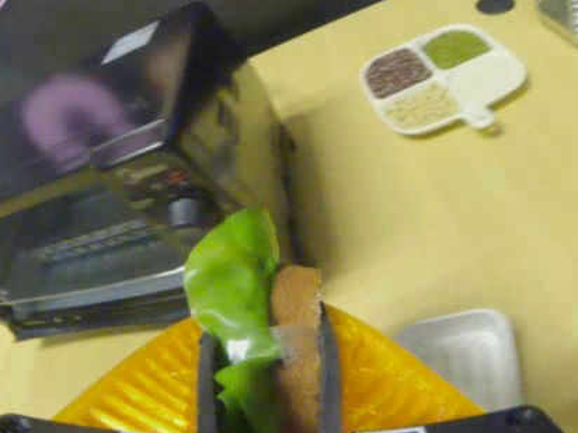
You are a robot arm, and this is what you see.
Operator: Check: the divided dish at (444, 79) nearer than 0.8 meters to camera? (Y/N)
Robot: Y
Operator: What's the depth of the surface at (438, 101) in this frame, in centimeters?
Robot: Roughly 41.0 centimeters from the viewpoint.
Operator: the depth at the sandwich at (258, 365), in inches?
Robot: About 4.4 inches from the camera.
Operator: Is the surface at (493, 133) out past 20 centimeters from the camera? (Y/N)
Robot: Y
